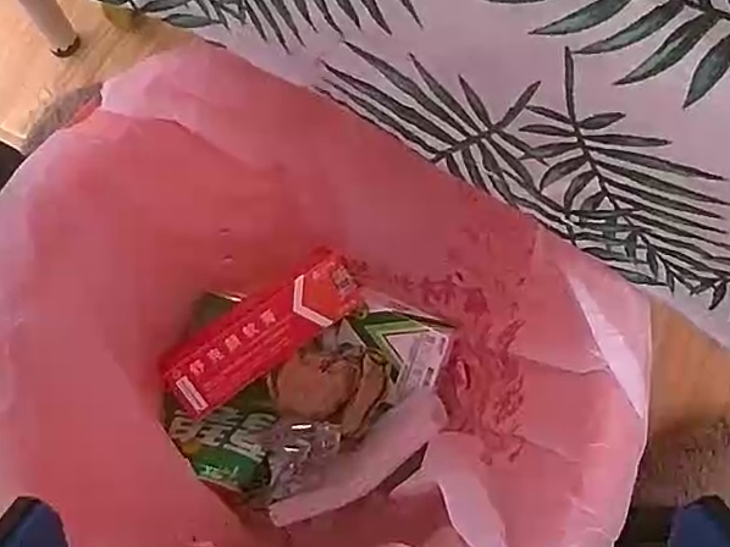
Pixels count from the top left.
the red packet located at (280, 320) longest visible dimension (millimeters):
148
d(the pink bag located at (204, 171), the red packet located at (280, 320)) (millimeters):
128
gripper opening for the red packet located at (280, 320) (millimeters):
52
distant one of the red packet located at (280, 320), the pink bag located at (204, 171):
red packet
